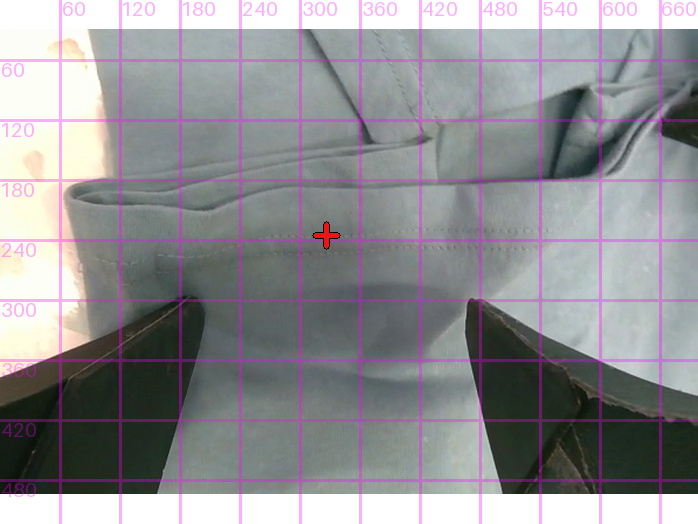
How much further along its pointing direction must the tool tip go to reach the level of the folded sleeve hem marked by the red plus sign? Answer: Roughly 2.0 centimeters.
